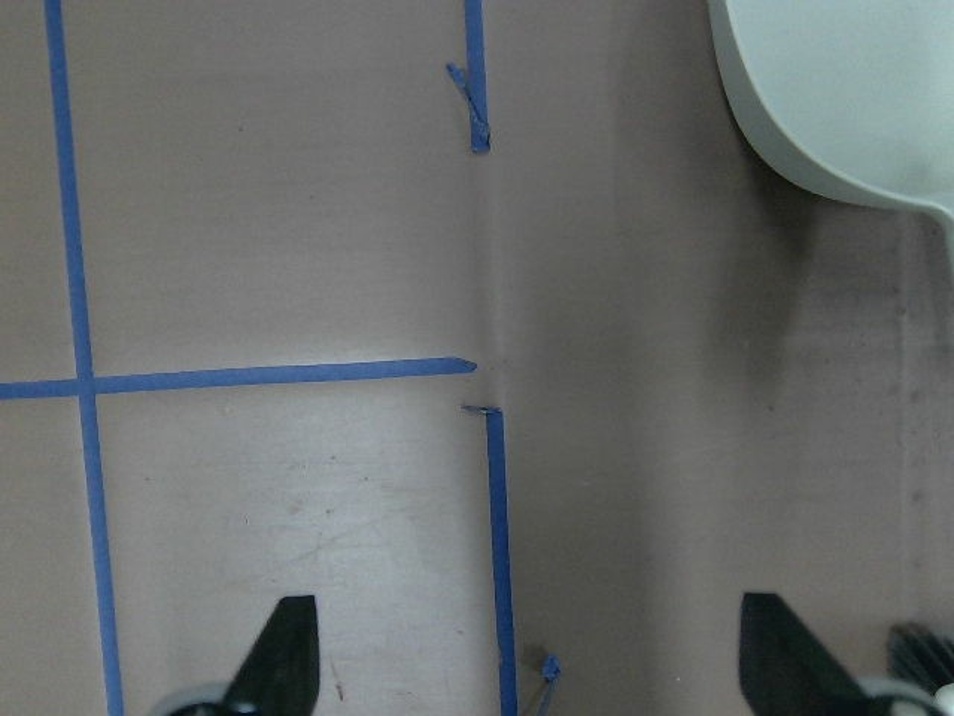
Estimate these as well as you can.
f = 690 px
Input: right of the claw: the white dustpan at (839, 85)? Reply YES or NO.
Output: YES
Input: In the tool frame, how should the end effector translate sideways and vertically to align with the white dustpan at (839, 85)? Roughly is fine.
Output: The gripper should go 7 in right and 7 in up.
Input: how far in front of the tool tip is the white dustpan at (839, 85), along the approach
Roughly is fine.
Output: 10 in or so.
